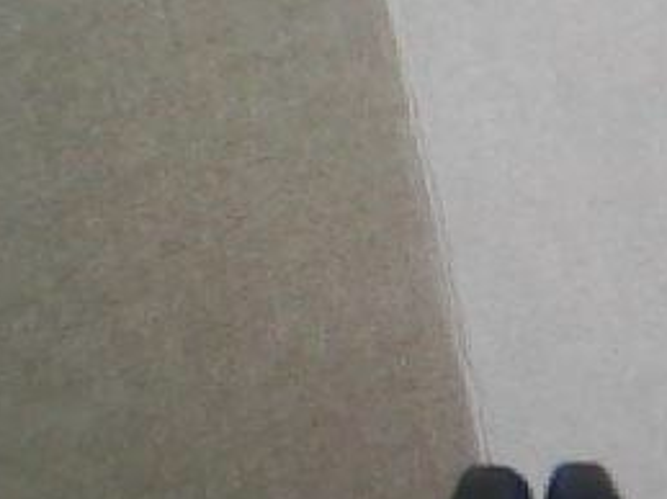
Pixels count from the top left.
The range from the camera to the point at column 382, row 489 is 26 cm.
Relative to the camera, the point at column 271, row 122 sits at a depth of 28 cm.
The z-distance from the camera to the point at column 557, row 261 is 26 cm.
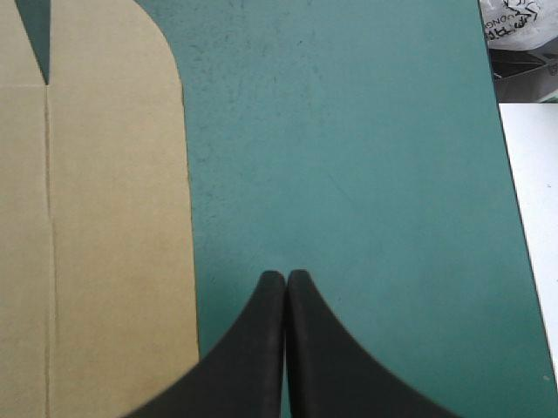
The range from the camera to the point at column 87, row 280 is 31 cm.
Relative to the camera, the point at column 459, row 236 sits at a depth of 37 cm.
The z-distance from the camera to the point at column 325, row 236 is 35 cm.
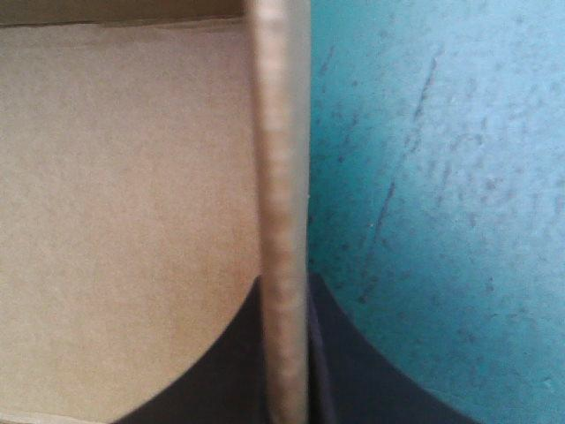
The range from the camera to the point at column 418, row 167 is 18 cm.
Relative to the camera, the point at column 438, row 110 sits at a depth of 18 cm.
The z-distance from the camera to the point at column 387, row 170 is 19 cm.
